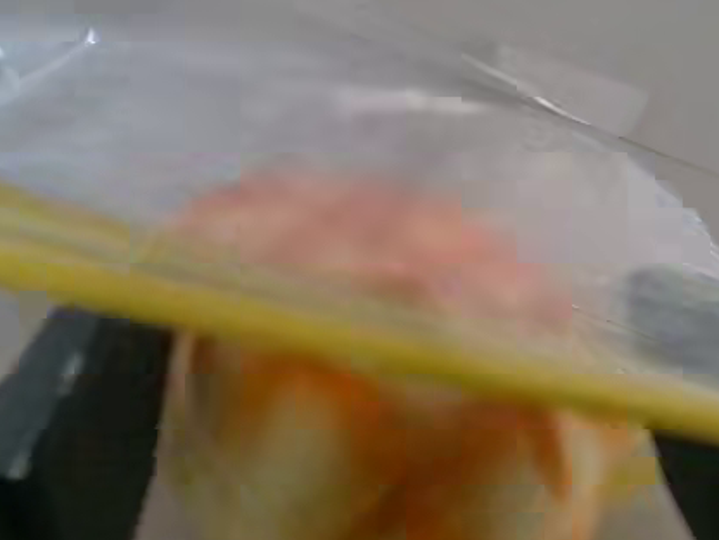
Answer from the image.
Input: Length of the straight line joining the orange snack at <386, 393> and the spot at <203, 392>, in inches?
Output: 1.0 inches.
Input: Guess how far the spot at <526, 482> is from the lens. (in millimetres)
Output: 83 millimetres.
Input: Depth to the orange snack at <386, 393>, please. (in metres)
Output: 0.079 metres.
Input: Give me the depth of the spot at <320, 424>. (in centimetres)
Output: 8.0 centimetres.
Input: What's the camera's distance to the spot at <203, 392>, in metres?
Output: 0.087 metres.
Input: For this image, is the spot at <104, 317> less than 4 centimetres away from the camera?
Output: Nope.
